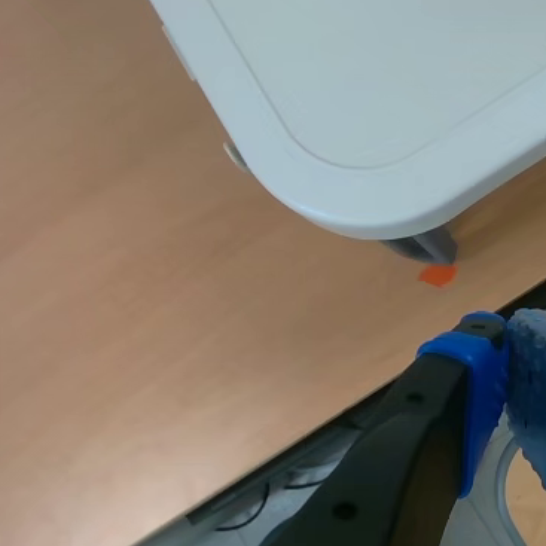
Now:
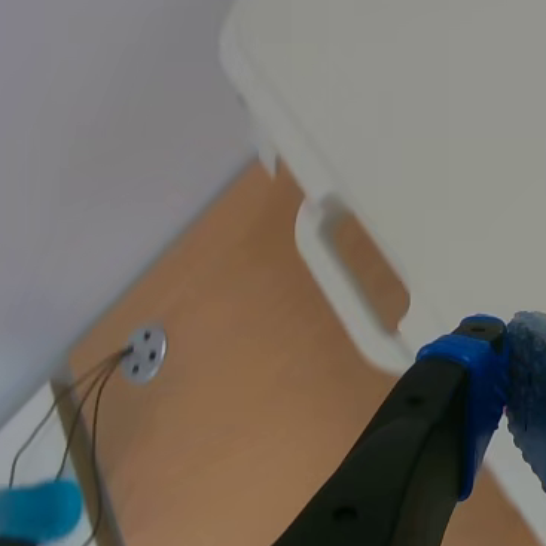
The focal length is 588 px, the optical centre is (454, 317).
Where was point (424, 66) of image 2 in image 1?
out of view
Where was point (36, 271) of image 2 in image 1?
out of view
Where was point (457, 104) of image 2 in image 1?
out of view
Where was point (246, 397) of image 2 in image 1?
out of view
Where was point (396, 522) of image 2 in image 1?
on the gripper
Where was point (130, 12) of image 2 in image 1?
out of view
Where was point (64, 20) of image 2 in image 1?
out of view
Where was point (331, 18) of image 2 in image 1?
out of view
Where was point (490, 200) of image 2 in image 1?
out of view
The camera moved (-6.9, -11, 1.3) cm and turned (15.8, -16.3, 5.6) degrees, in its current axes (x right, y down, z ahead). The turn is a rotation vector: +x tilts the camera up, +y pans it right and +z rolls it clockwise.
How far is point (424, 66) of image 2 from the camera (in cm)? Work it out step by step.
In image 1: out of view, so can't triangulate
Estimated depth ≈ 35.4 cm
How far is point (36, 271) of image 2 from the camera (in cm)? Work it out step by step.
In image 1: out of view, so can't triangulate
Estimated depth ≈ 68.1 cm
